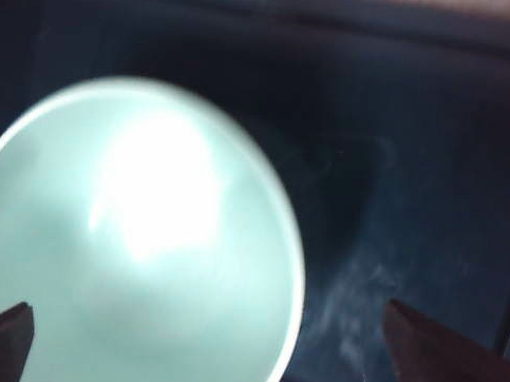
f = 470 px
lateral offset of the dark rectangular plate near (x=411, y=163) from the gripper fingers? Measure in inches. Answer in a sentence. In the left-right direction, the dark rectangular plate near (x=411, y=163) is displaced from the claw by 3.0 in right.
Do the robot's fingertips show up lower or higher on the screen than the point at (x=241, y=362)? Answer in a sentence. The robot's fingertips are higher in the shot.
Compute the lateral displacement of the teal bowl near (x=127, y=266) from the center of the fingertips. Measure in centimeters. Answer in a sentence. To line the gripper up with the teal bowl near (x=127, y=266), it needs to move 3.7 cm left.
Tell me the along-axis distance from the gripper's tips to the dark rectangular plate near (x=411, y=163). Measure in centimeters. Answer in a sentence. Looking down the gripper's axis, the fingertips are behind the dark rectangular plate near (x=411, y=163) by 6.8 cm.
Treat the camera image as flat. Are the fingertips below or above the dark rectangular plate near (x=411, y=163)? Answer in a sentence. In the camera image, the fingertips are below the dark rectangular plate near (x=411, y=163).
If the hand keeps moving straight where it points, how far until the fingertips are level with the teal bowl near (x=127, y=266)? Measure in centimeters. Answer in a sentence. Along where the gripper points, the separation between its tips and the teal bowl near (x=127, y=266) is 8.3 cm.
